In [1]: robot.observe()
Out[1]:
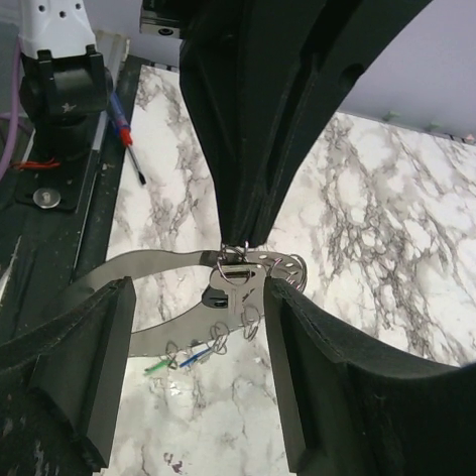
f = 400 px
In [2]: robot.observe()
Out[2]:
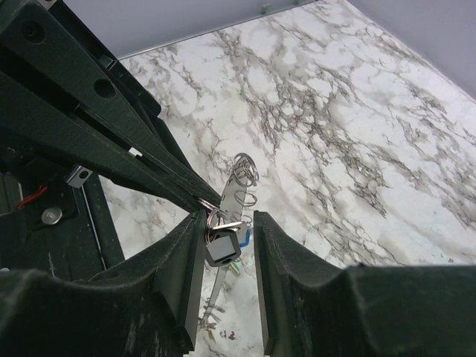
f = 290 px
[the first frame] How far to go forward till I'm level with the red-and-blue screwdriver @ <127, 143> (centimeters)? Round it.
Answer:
37 cm.
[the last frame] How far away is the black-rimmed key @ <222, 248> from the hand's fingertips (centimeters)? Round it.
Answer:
2 cm.
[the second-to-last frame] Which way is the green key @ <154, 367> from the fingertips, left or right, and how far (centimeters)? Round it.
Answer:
Left 5 cm.
